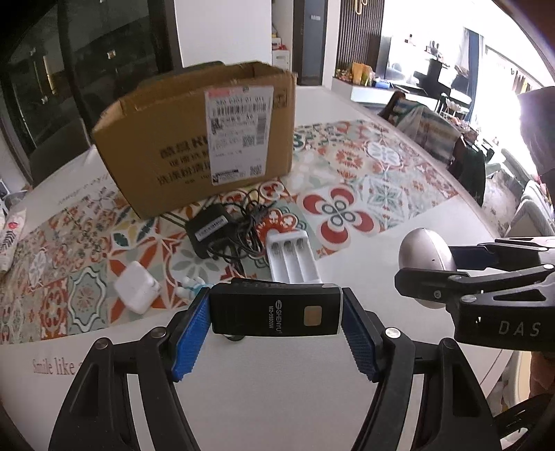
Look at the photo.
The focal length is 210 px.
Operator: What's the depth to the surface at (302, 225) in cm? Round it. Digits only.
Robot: 26
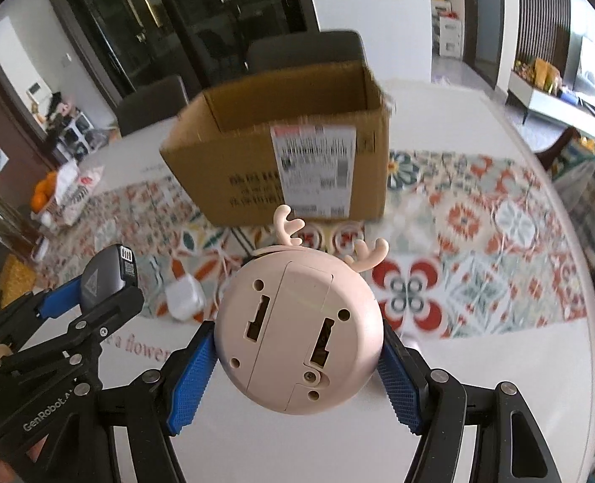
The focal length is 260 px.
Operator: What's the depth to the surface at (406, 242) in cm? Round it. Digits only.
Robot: 29
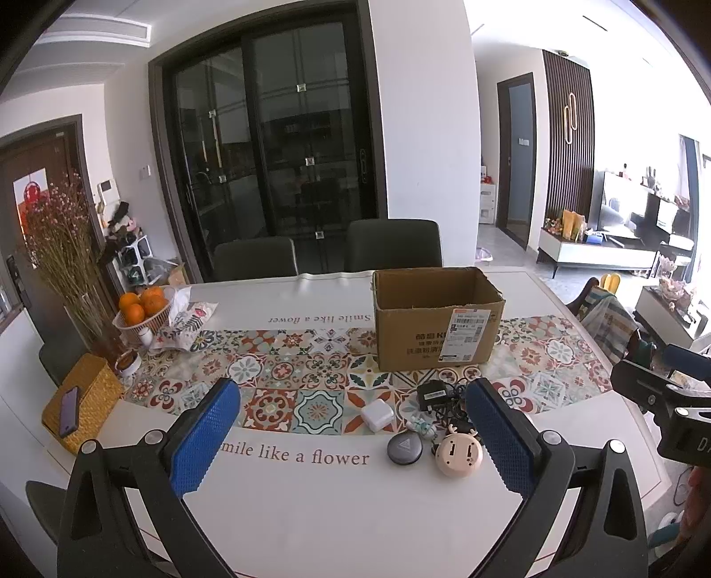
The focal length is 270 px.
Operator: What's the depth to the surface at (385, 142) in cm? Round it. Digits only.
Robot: 137
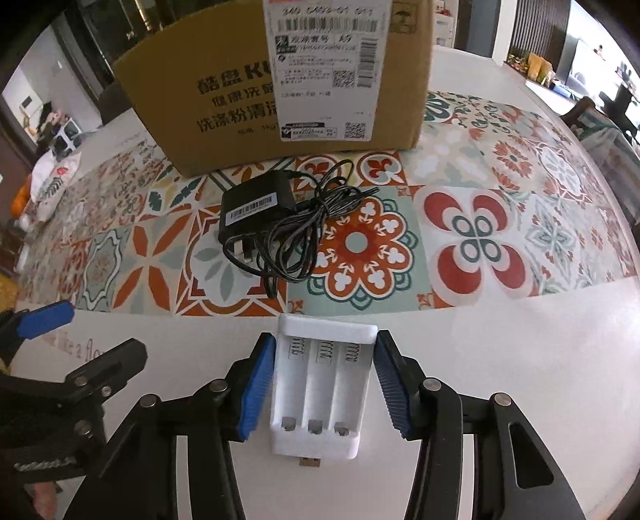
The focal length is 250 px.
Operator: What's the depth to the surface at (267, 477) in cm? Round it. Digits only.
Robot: 11
